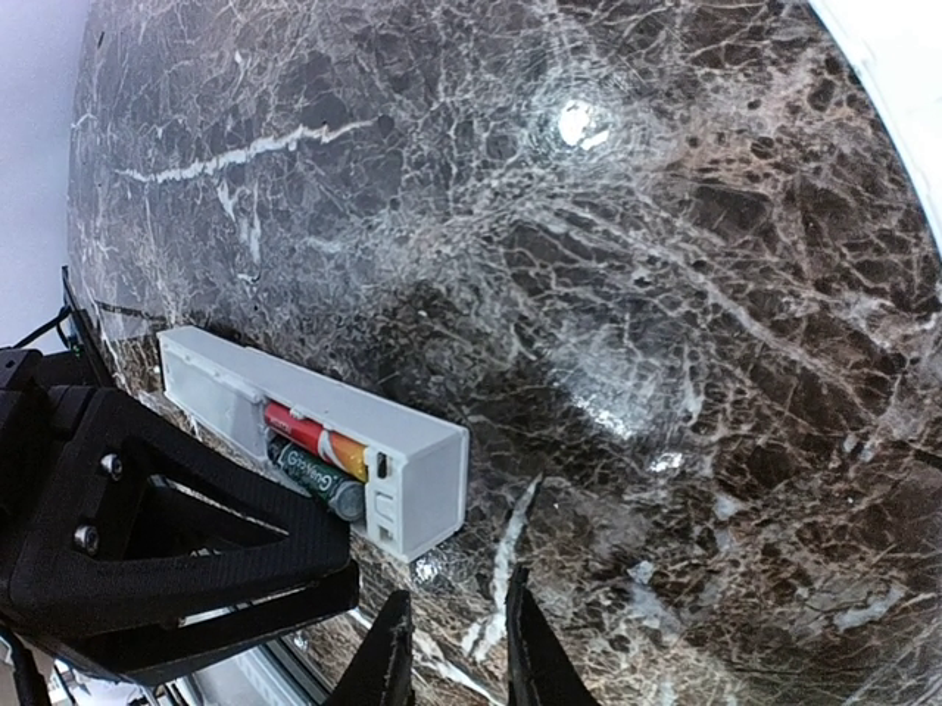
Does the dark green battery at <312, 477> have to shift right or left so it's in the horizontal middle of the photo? right
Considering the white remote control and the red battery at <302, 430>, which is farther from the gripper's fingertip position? the red battery
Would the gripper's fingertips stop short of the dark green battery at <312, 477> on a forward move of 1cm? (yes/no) yes
